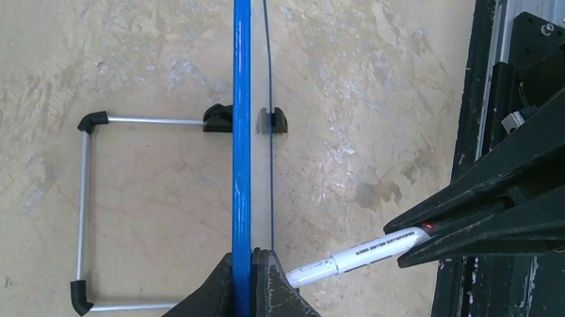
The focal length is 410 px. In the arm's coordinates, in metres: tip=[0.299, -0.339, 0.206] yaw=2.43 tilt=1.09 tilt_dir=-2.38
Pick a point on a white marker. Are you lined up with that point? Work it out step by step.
White marker: pixel (393, 245)
Going straight down, the gripper lands at: (217, 275)
Gap right in the picture ≈ 0.068 m
Gap up in the picture ≈ 0.010 m
Picture right, in the arm's axes = (cos(yaw), sin(yaw)) = (cos(2.43), sin(2.43)) = (-0.757, 0.653)
Picture up, in the arm's axes = (-sin(yaw), cos(yaw)) = (-0.653, -0.757)
Move = gap right × picture right + gap up × picture up = 0.068 × (-0.757, 0.653) + 0.010 × (-0.653, -0.757) = (-0.058, 0.037) m
Target = tip + move = (0.299, -0.339) + (-0.058, 0.037) = (0.241, -0.302) m
Distance to move = √((-0.058)² + 0.037²) = 0.069 m
Lined up (within 0.02 m)? 0.069 ≥ 0.02, so no
